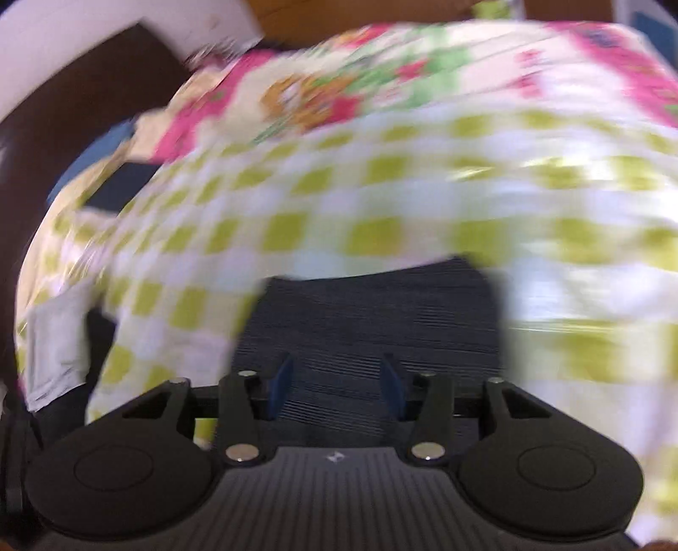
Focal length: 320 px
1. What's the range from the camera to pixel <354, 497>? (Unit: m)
0.044 m
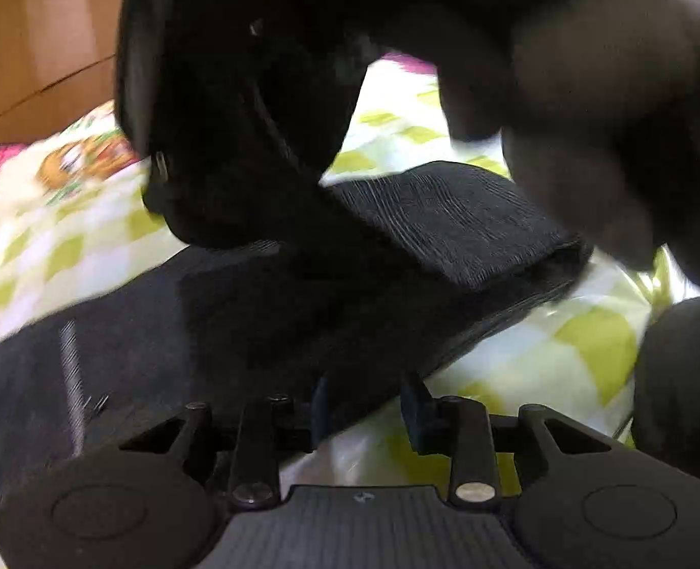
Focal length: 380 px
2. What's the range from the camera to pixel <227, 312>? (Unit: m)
0.219 m
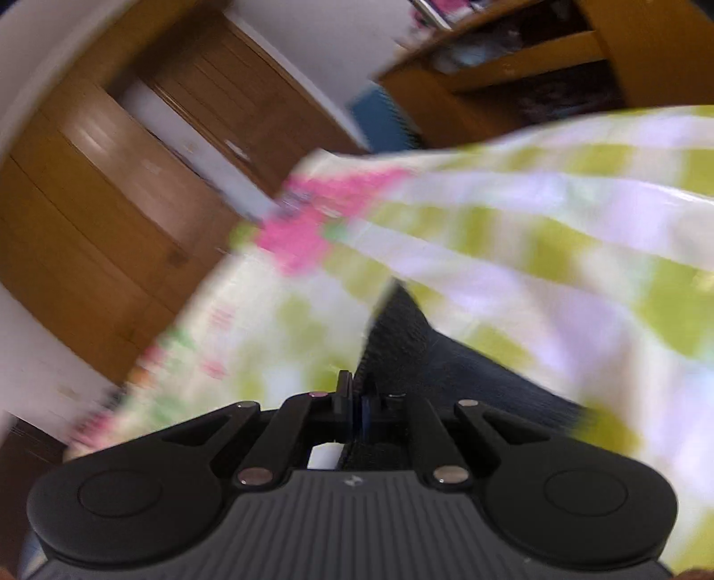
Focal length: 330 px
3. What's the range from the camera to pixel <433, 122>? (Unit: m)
1.128 m
